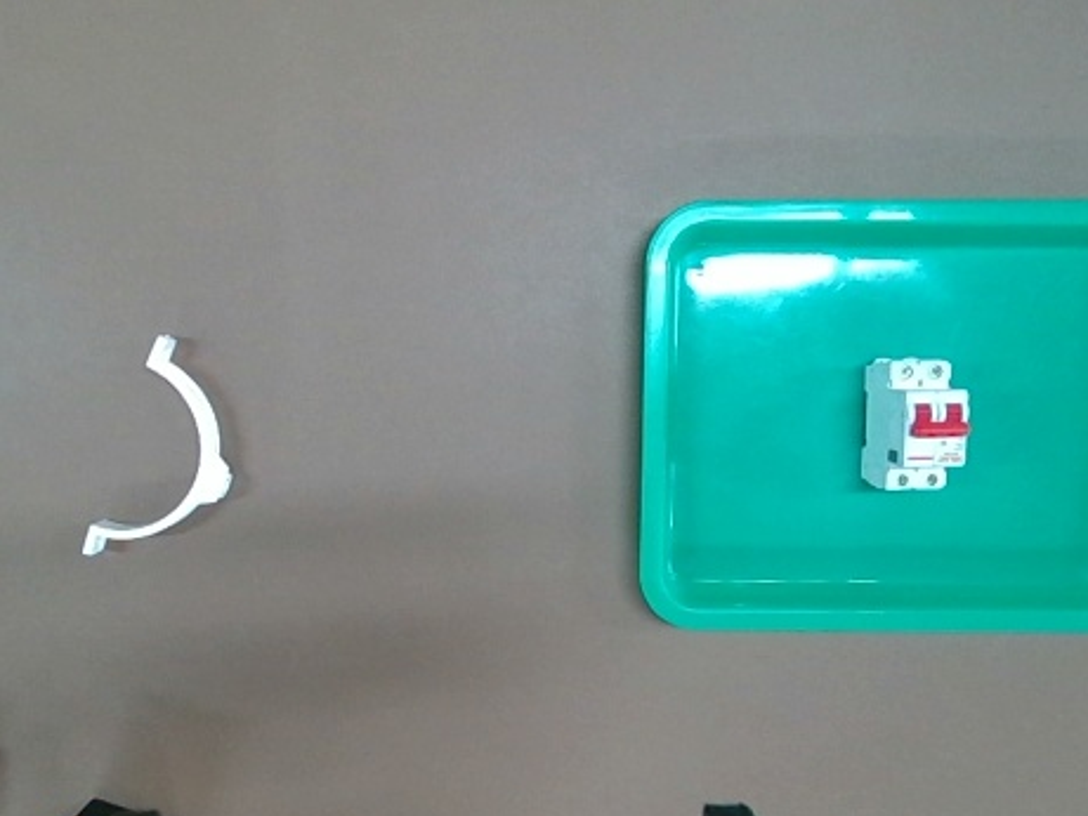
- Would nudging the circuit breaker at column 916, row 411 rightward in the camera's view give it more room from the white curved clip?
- Yes.
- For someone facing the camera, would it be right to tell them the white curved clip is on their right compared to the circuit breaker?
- Yes.
